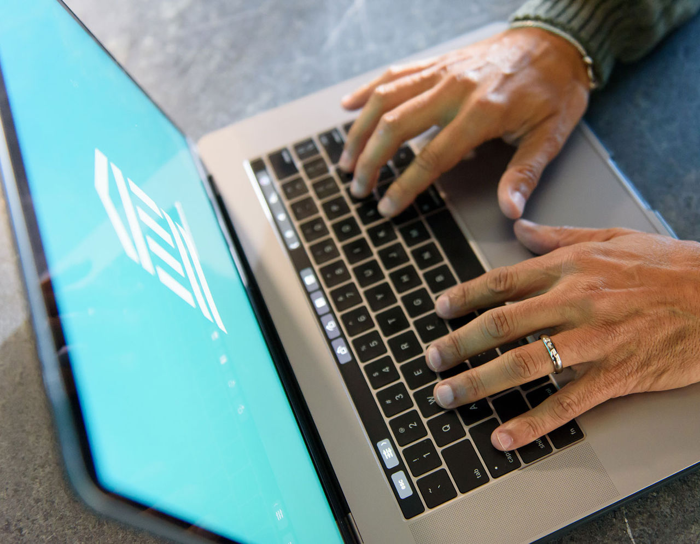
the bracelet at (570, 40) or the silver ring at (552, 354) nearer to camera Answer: silver ring
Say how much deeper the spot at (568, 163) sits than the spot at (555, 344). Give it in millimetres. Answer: 71
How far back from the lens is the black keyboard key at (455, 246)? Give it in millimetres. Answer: 397
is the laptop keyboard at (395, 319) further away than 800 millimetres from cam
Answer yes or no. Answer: No.
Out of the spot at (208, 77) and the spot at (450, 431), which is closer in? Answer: spot at (450, 431)
